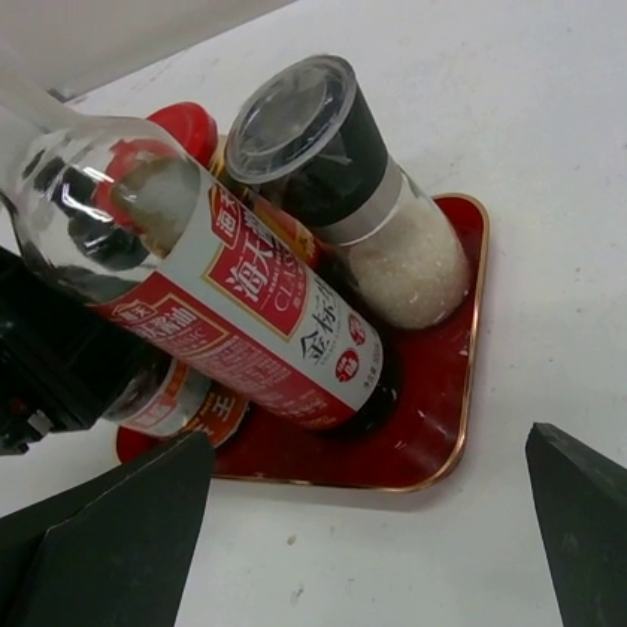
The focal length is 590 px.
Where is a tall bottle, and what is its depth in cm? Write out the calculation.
Location: (121, 220)
Edges: (86, 303), (184, 151)
Apparent size = √((184 − 86)² + (303 − 151)²) = 181 px
Real size ≈ 5.9 cm
Depth = focal length × real size / apparent size = 590 × 5.9 / 181 = 19.2 cm
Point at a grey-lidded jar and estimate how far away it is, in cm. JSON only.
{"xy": [306, 148], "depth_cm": 21.3}
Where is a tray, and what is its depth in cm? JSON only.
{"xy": [417, 448], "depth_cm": 28.9}
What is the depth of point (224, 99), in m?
0.538
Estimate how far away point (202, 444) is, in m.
0.142
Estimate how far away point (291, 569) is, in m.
0.296
